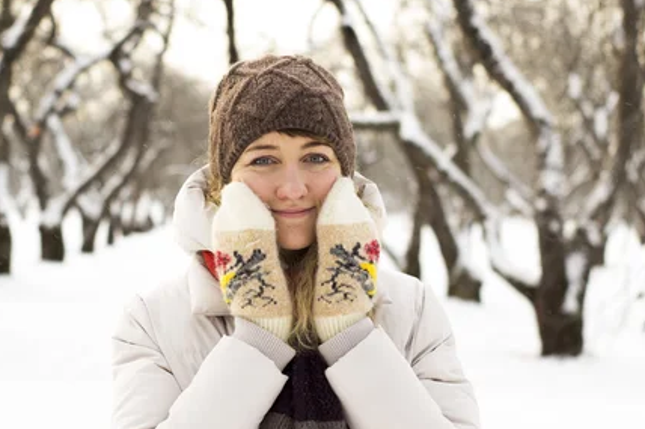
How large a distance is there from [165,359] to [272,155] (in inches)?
19.0

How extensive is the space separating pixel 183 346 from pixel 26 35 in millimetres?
6351

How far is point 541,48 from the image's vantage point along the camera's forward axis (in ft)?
37.1

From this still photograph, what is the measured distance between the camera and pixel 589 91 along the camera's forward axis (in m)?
13.7

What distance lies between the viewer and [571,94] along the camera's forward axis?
533 inches

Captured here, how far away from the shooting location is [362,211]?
1.69 m

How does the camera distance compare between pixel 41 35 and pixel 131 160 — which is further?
pixel 131 160

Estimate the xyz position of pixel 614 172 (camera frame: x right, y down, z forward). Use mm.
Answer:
(2530, -369, 7152)

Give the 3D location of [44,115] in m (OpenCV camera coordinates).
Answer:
(-4.87, -1.74, 13.96)

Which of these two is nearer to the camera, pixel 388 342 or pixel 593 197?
pixel 388 342

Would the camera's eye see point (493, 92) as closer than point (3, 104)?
No

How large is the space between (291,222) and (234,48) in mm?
6988

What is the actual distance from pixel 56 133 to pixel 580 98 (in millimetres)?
10361

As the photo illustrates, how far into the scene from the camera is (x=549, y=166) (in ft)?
23.3

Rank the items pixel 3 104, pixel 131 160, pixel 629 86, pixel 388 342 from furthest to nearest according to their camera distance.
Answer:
pixel 131 160, pixel 3 104, pixel 629 86, pixel 388 342

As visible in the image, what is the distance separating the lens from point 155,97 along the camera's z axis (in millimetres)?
16572

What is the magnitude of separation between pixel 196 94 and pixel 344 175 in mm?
26982

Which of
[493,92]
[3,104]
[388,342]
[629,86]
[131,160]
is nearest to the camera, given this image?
[388,342]

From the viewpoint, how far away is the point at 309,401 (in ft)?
5.08

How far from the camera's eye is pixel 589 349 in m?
7.65

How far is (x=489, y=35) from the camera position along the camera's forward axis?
7082mm

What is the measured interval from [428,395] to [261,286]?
0.39 m

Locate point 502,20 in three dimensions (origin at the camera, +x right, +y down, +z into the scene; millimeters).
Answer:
(2414, -2611, 10932)
